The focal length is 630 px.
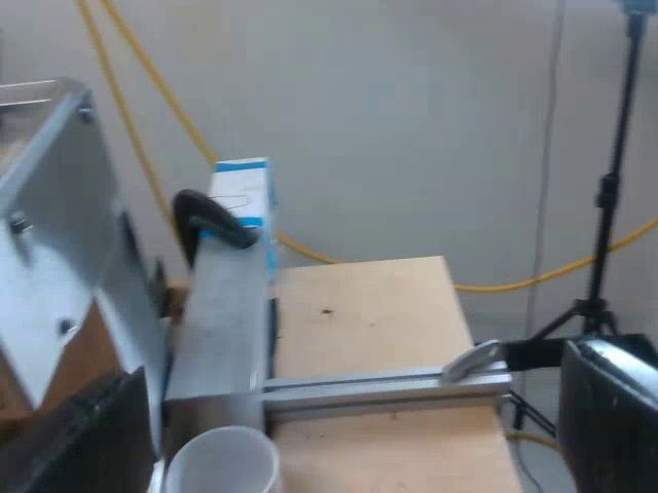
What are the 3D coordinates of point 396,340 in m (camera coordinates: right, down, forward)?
(0.065, 0.093, 0.707)

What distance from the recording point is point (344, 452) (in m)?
0.581

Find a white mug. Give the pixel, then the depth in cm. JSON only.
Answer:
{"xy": [222, 462], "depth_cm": 49.9}

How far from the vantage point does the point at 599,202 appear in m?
1.133

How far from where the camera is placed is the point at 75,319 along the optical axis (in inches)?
15.81

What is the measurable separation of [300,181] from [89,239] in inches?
33.16

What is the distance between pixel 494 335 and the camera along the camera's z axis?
1.493m

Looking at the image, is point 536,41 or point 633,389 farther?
point 536,41

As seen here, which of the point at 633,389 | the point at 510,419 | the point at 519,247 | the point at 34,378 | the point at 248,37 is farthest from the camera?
the point at 510,419

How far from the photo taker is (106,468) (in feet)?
0.283

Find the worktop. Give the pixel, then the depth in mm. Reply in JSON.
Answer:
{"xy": [380, 307], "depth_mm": 760}

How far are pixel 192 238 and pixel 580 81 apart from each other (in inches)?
31.41

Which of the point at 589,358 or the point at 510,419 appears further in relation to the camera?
the point at 510,419

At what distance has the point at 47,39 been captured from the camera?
110.7 cm

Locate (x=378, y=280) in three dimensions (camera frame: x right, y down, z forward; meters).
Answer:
(0.052, 0.030, 0.806)

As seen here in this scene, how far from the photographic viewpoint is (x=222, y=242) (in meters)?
0.766

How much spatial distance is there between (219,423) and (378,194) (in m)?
0.808

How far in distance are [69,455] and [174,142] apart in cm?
119.1

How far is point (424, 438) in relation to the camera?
58.7 centimetres
